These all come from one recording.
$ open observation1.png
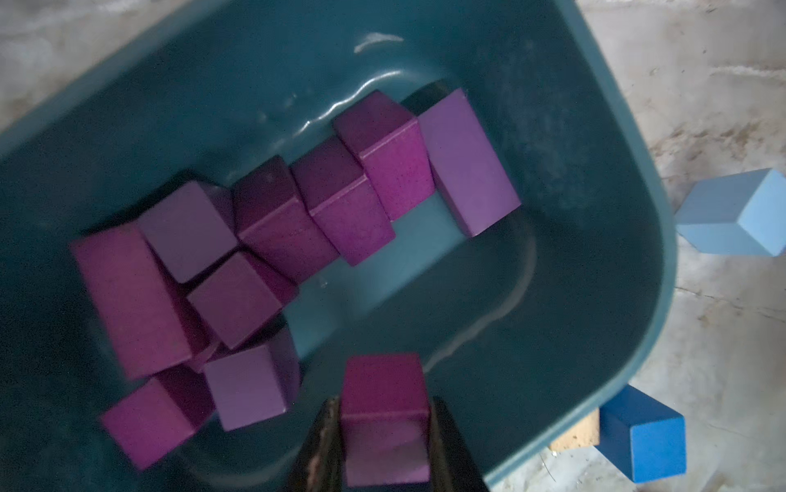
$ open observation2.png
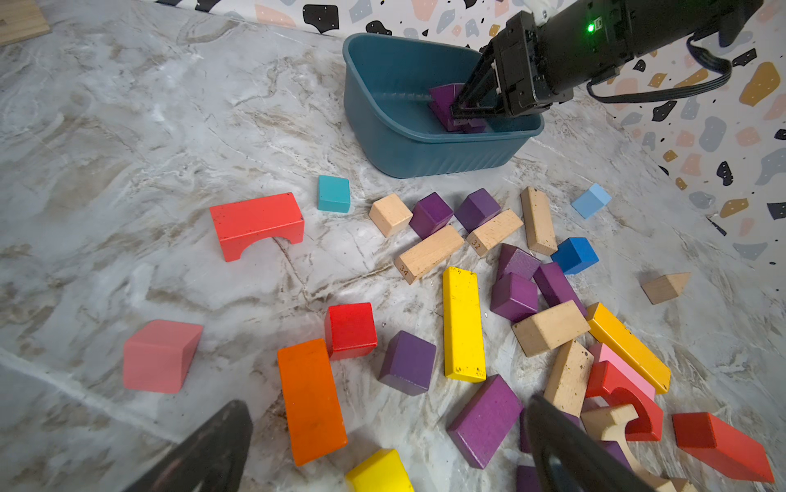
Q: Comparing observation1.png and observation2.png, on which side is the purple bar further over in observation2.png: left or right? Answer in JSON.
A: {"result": "right"}
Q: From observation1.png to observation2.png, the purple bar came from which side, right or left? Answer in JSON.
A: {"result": "left"}
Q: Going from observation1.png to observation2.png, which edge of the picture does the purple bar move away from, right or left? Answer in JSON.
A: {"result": "left"}
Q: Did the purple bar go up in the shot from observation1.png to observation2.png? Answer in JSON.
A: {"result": "no"}
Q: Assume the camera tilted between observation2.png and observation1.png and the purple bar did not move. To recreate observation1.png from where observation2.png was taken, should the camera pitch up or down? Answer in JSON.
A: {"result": "down"}
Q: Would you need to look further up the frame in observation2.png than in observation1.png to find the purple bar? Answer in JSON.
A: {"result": "no"}
